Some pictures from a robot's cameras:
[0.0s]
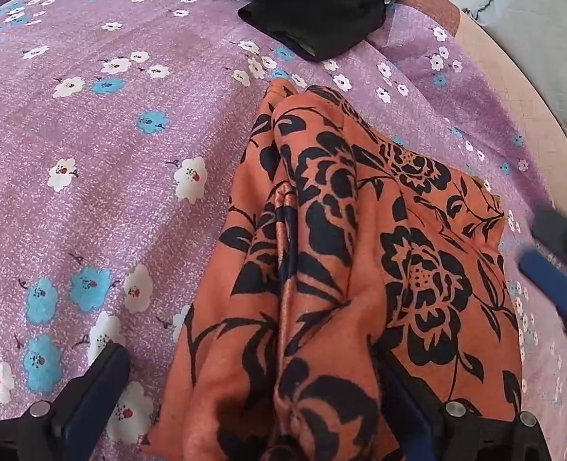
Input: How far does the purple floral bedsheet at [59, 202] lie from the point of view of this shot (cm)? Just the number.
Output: 12
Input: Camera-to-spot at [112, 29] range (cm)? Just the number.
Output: 21
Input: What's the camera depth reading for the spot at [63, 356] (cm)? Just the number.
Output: 9
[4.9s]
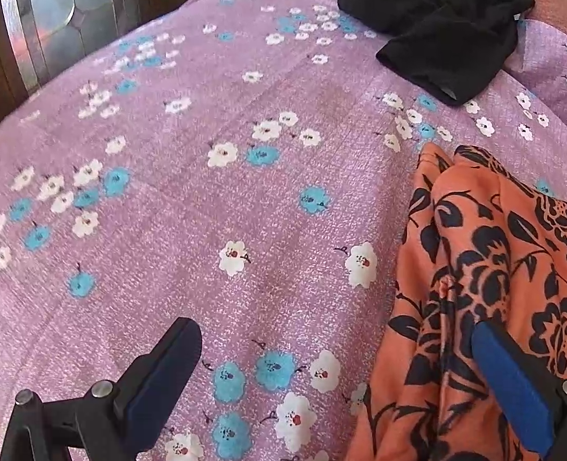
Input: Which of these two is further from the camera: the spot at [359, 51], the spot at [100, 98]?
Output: spot at [359, 51]
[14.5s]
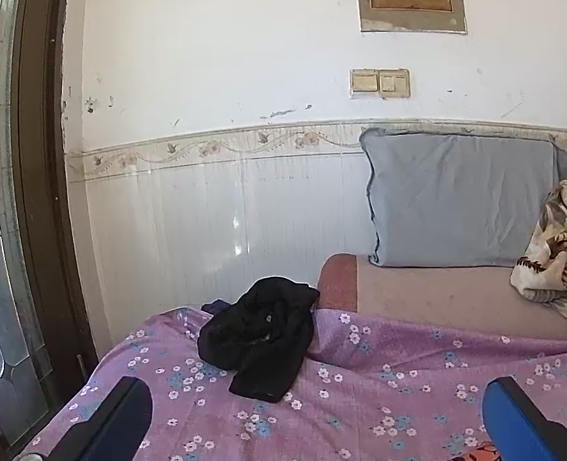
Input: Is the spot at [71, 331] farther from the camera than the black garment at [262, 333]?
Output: Yes.
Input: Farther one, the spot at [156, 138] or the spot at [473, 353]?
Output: spot at [156, 138]
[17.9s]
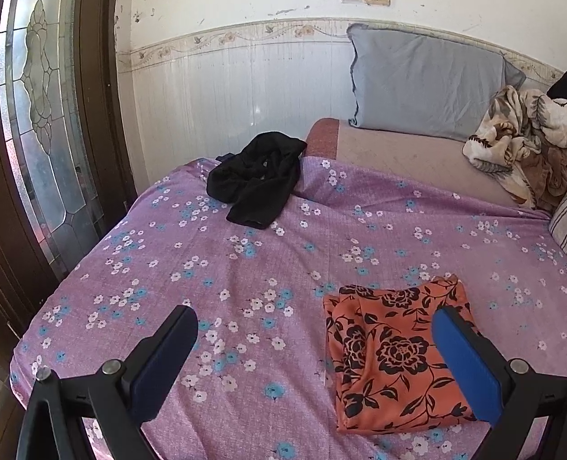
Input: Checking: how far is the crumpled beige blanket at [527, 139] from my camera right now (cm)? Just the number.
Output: 62
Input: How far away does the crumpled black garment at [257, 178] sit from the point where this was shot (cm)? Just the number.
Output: 78
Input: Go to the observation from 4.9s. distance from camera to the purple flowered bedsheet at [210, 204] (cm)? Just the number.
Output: 21
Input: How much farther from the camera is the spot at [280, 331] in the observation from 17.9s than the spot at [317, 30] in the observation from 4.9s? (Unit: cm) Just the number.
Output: 7
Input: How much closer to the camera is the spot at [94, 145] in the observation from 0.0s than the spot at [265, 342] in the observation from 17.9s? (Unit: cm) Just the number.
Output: 28
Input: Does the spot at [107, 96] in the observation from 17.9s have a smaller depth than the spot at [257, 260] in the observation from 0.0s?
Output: No.
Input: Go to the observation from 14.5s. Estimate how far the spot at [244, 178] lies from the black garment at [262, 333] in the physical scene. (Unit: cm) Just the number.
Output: 50
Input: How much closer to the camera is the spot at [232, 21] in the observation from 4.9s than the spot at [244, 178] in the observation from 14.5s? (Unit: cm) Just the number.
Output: 83
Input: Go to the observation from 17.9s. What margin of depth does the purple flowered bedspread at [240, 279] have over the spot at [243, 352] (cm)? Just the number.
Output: 15
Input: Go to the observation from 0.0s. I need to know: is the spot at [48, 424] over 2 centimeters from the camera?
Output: Yes.
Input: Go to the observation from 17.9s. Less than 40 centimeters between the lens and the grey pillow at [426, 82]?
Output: No.
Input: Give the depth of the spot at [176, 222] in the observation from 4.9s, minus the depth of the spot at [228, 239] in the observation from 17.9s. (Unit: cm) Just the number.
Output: -47
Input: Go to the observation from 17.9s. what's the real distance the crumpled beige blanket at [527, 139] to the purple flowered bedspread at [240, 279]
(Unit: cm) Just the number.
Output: 98
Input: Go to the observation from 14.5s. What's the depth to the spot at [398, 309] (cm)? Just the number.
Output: 90
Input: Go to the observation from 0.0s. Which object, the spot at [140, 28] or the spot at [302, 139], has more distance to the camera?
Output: spot at [140, 28]
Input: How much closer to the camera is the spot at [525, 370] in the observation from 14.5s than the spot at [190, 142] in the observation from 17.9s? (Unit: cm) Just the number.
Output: 42
